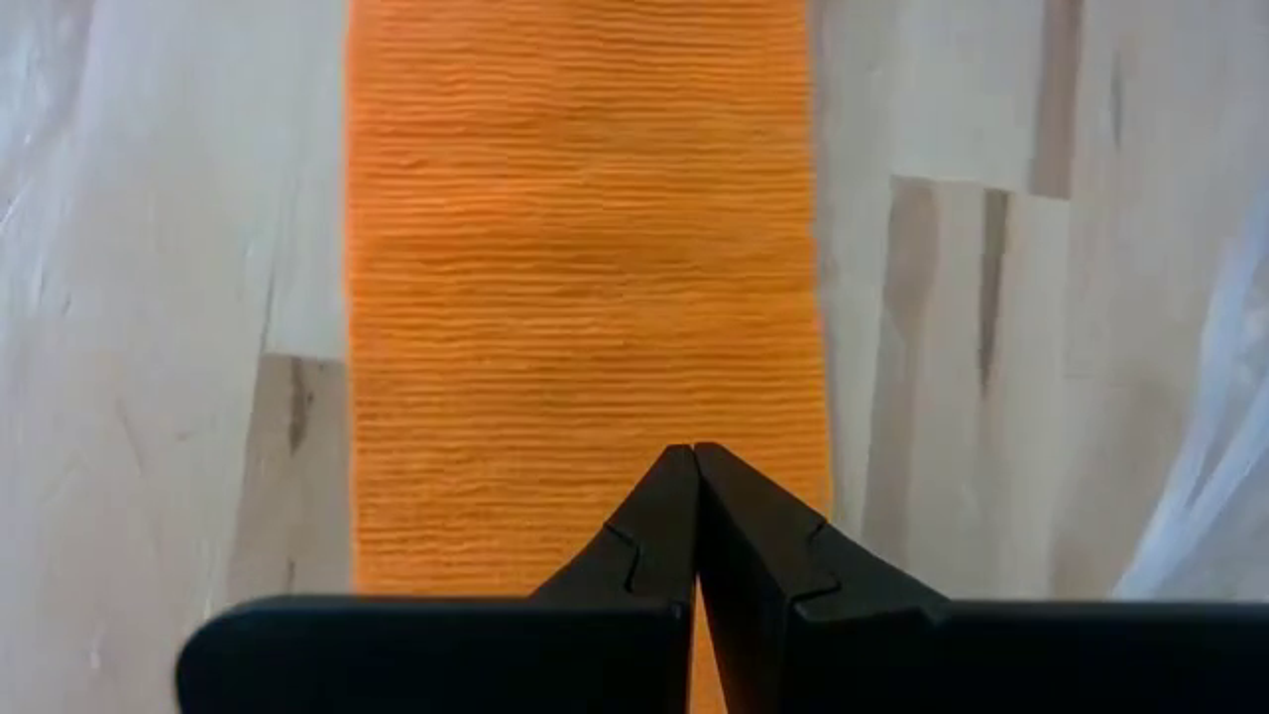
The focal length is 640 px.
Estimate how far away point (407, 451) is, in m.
0.128
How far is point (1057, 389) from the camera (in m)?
0.148
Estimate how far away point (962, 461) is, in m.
0.145
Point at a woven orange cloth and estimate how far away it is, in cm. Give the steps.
Location: (583, 260)
Endpoints: (350, 298), (812, 286)
Apparent size = √((812 − 350)² + (298 − 286)²) = 462 px
Actual size ≈ 9.8 cm
Depth = focal length × actual size ÷ apparent size = 640 × 9.8 ÷ 462 = 13.6 cm
